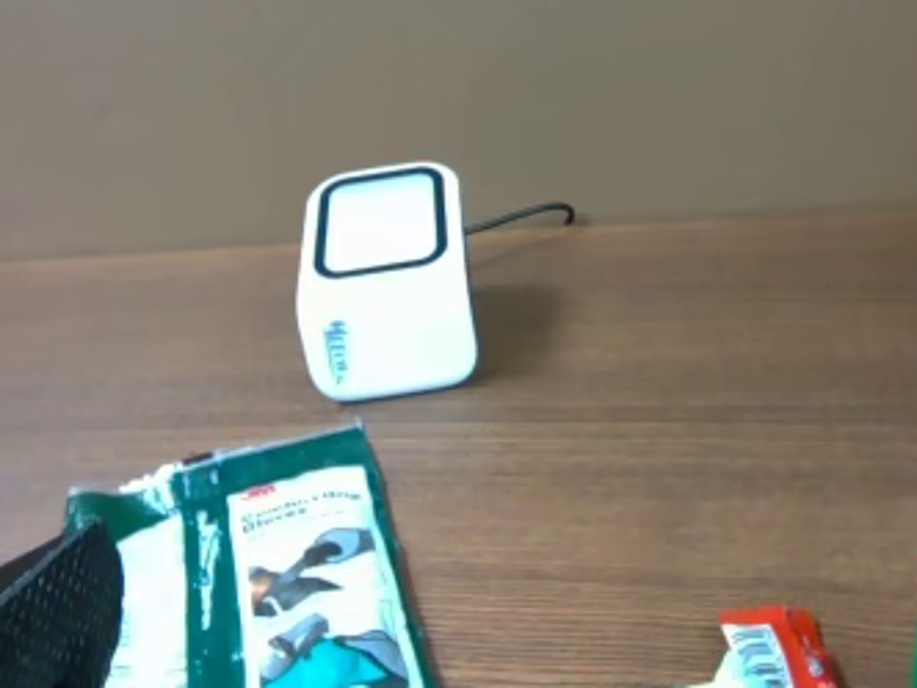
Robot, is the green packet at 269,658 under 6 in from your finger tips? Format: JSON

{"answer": false}

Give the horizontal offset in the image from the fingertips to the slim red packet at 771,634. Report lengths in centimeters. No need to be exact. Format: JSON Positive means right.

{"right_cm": 7}

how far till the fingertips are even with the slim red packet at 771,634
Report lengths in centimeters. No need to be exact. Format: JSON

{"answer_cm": 14}

